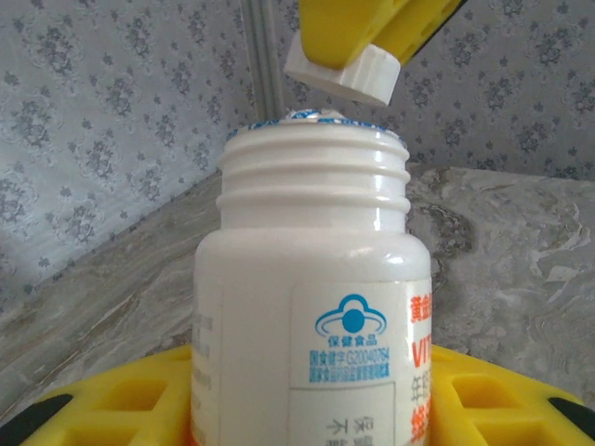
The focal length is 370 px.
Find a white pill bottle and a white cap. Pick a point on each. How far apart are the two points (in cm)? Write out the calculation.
White pill bottle: at (312, 321), depth: about 5.0 cm
White cap: at (366, 81), depth: about 12.2 cm
Gap across the image: about 6.4 cm
Depth gap = 12.2 - 5.0 = 7.2 cm
Total distance = sqrt(gap across the image^2 + depth gap^2) = sqrt(6.4^2 + 7.2^2) = 9.6 cm
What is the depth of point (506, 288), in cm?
34.2
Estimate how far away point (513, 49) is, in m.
0.525
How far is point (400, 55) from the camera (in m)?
0.149
